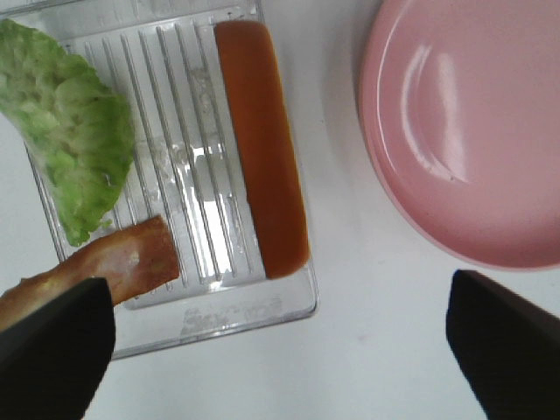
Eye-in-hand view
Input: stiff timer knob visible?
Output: no
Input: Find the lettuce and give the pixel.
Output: (x=71, y=132)
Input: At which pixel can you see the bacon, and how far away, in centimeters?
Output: (x=119, y=262), 27 cm
